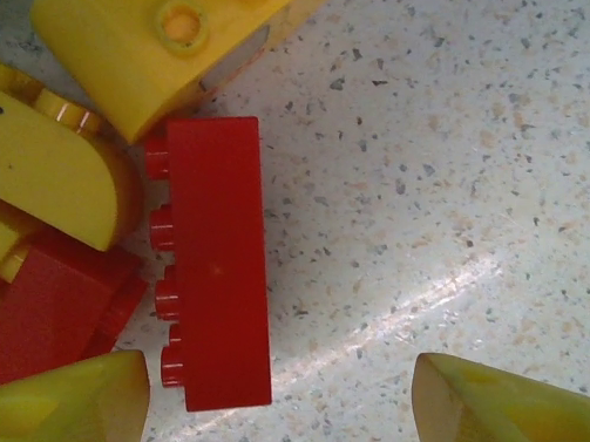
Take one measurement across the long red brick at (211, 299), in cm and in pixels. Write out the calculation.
Physical size ≈ 6.3 cm
Edges: (200, 119), (218, 409)
Size in the image = sqrt((218 - 200)^2 + (409 - 119)^2) = 291 px
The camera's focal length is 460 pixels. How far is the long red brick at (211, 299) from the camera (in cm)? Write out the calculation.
Distance = focal length * physical size / size in the image = 460 * 6.3 / 291 = 10.0 cm
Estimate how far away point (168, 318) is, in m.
0.10
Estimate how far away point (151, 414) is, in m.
0.13
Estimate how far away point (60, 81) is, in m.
0.12
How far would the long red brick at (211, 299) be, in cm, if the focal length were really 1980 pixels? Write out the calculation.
Distance = focal length * physical size / size in the image = 1980 * 6.3 / 291 = 42.9 cm
